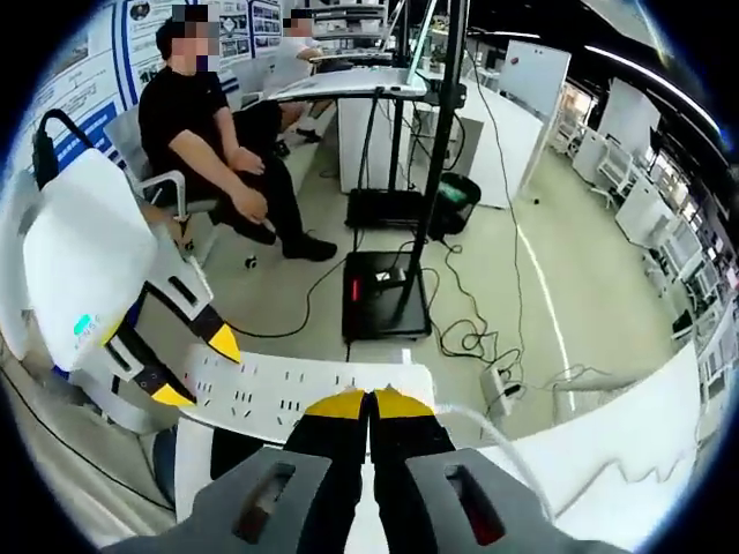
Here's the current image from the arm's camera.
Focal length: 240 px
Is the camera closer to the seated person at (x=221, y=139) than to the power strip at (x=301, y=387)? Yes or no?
No
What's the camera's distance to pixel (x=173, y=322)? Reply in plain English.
1.005 meters.
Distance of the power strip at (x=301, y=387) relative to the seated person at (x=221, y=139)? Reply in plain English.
It comes to 0.913 meters.
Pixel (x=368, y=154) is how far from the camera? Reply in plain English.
Around 1.366 meters.
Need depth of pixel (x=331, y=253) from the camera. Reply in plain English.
I'd say 1.234 meters.
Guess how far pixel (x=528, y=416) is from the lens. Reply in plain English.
About 0.765 meters.
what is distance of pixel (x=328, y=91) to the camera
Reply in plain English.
That's 0.297 meters.
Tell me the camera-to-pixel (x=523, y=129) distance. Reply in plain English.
Approximately 1.021 meters.
